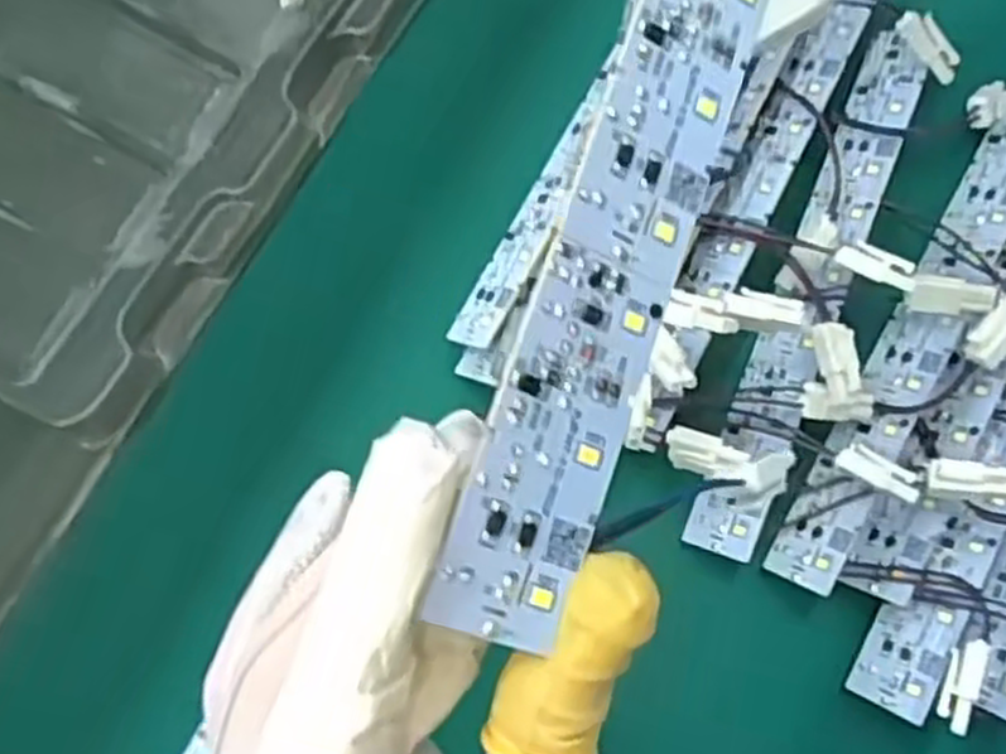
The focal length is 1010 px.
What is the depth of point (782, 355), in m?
0.323
